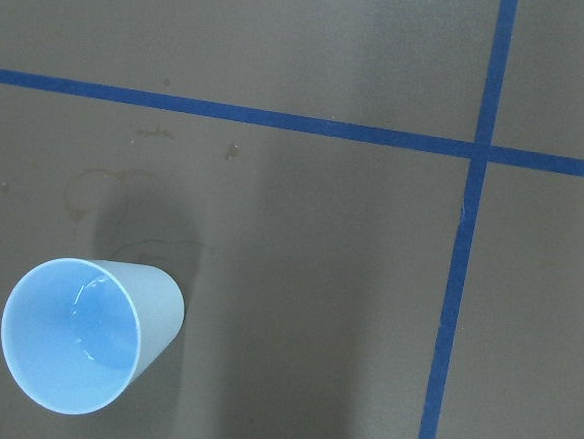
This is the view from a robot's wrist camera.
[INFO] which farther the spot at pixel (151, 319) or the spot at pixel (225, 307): The spot at pixel (225, 307).
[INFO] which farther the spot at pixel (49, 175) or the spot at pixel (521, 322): The spot at pixel (49, 175).
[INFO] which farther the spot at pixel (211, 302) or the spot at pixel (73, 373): The spot at pixel (211, 302).
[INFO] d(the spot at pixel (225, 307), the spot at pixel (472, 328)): 15.5 cm.
